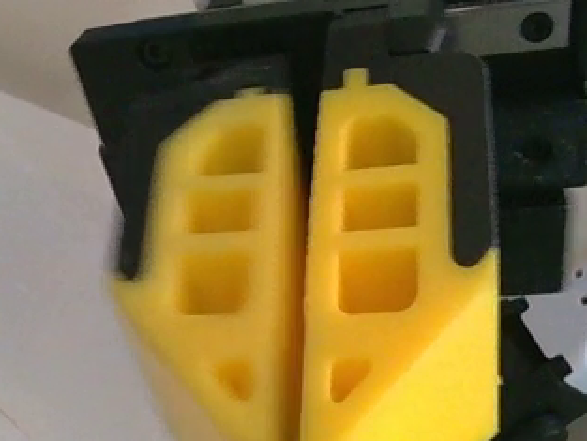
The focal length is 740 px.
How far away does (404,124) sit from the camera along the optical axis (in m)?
0.112

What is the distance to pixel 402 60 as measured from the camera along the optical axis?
12.0 centimetres

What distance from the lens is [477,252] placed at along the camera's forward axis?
0.096 m

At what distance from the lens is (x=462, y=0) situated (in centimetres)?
14.3

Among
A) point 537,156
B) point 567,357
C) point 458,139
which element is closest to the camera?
point 458,139

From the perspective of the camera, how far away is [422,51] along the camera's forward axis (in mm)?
121

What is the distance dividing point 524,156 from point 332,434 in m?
0.084

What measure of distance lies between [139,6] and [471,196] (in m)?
0.611

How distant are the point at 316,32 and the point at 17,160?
0.499 metres

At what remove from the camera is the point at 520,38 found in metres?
0.142

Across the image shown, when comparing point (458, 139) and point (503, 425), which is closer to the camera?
point (458, 139)

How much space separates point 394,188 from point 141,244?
1.49 inches

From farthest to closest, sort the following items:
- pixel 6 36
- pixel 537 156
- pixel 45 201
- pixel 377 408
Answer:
pixel 6 36
pixel 45 201
pixel 537 156
pixel 377 408

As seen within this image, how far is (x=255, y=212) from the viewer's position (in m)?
0.110

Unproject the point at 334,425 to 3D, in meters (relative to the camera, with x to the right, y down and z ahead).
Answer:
(0.005, 0.025, 0.087)

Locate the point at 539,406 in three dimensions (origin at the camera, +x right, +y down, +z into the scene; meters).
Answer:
(0.148, 0.112, 0.439)

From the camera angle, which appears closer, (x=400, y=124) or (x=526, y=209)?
(x=400, y=124)

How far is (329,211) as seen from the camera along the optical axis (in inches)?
4.10

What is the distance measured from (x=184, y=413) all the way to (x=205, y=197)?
32mm

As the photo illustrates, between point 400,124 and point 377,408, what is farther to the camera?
point 400,124

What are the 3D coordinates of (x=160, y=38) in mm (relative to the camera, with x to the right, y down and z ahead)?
(-25, -34, 140)

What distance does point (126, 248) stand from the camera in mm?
110

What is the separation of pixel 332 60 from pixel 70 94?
63.4 cm
